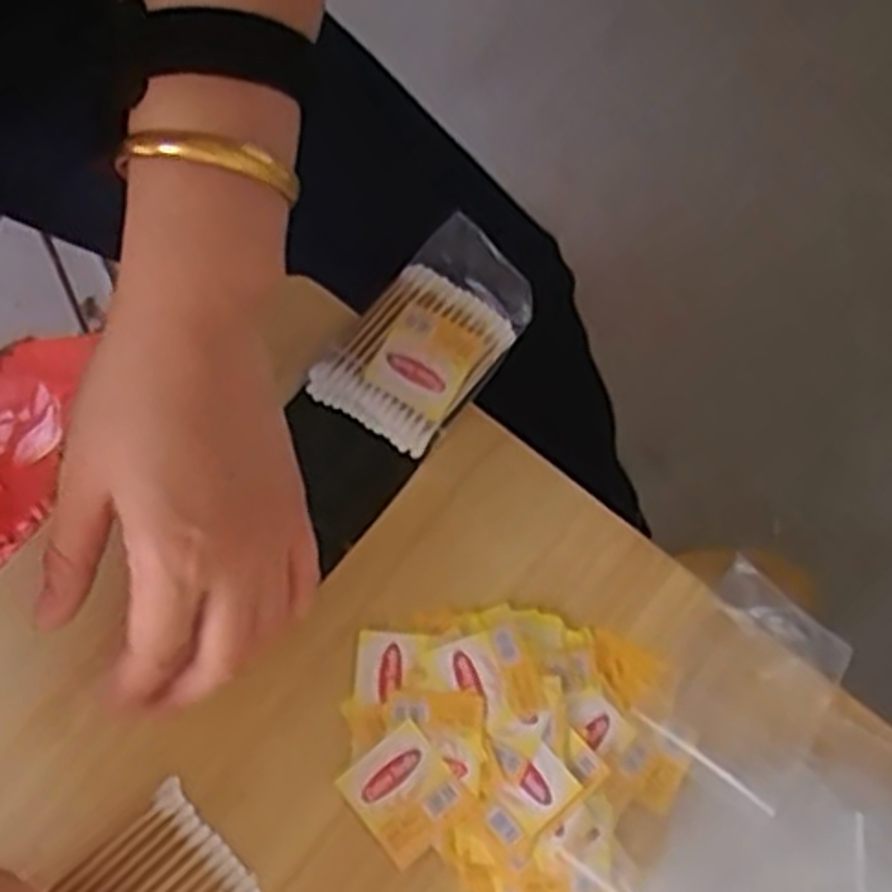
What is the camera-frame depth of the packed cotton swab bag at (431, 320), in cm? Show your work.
Opposite edges: (484, 231), (325, 407)
Real span across the view ≈ 10.7 cm
Apparent span = sqrt((484 - 325)^2 + (407 - 231)^2) = 237 px
Focal length ≈ 1090 px
Distance from the camera = focal length * real span / apparent span = 1090 * 10.7 / 237 = 49.2 cm
